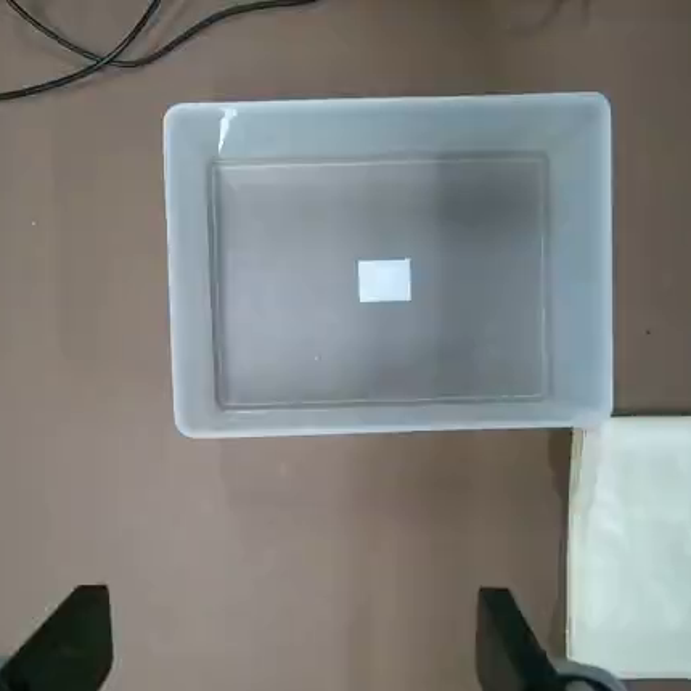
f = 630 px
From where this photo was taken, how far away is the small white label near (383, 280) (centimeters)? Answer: 55.4
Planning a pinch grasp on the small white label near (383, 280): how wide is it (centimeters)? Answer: 4.6
